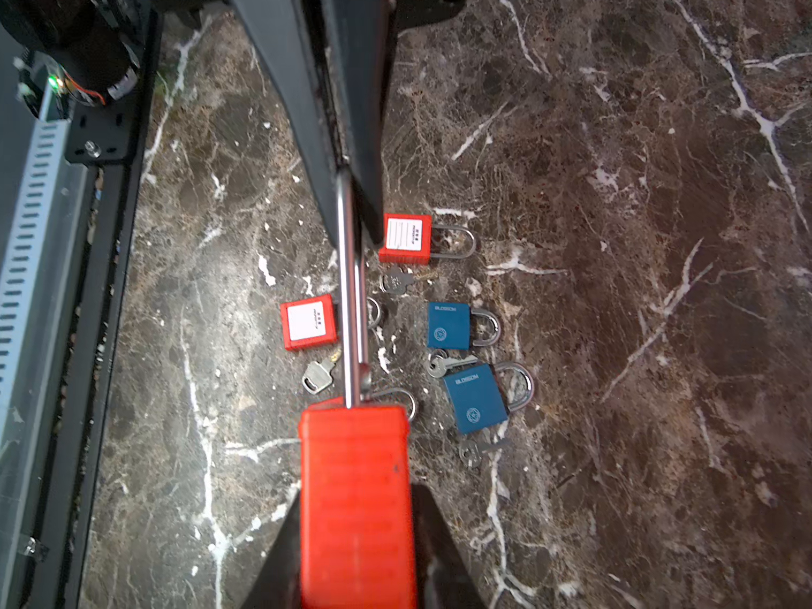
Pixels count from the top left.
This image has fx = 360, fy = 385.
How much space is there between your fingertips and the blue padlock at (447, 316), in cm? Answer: The distance from the fingertips to the blue padlock at (447, 316) is 23.0 centimeters.
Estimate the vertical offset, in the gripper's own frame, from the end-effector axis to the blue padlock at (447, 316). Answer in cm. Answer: For the arm to point straight at the blue padlock at (447, 316), its up/down shift in the end effector's frame is 6.5 centimeters down.
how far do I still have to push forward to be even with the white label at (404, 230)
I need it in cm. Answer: Measured along the approach axis, the fingertips are short of the white label at (404, 230) by 25.1 centimeters.
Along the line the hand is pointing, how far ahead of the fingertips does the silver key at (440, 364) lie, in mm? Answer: The fingertips would come level with the silver key at (440, 364) after a forward move of 189 millimeters.
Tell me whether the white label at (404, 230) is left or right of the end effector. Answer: Compared with the jaws, the white label at (404, 230) is off to the right.
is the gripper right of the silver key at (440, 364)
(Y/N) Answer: N
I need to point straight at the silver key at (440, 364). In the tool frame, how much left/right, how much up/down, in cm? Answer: The sideways and vertical offset from the gripper's axis to the silver key at (440, 364) is 7.2 centimeters right and 9.9 centimeters down.
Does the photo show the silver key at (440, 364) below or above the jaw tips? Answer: In the photo, the silver key at (440, 364) is above the jaw tips.
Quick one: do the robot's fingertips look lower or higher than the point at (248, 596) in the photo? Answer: In the photo, the robot's fingertips appear higher than the point at (248, 596).
